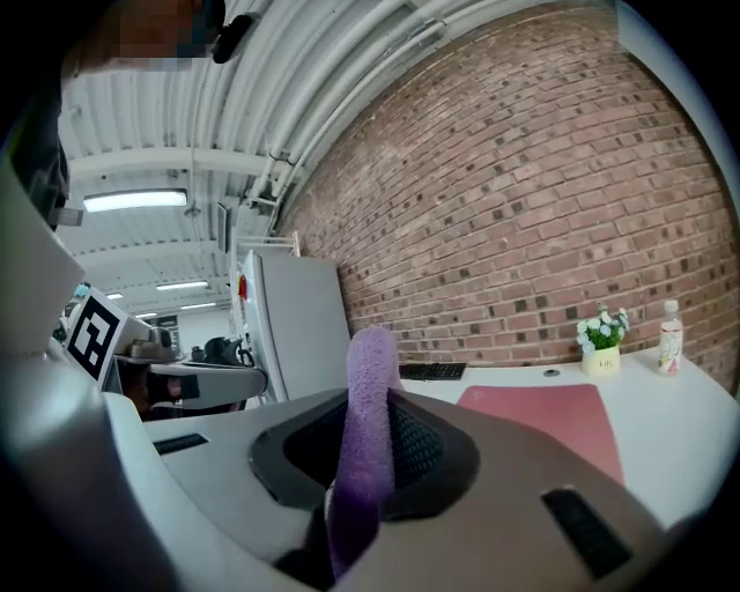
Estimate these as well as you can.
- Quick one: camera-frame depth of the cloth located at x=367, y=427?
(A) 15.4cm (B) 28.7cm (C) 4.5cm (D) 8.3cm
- (D)
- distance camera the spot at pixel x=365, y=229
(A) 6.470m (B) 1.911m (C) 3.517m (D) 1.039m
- (D)
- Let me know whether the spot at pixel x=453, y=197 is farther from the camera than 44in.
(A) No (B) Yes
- (A)
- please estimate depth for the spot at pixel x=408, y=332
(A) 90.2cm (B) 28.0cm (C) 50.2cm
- (A)
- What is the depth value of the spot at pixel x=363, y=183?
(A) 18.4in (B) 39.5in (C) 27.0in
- (B)
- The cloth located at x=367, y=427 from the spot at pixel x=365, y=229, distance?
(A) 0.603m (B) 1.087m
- (B)
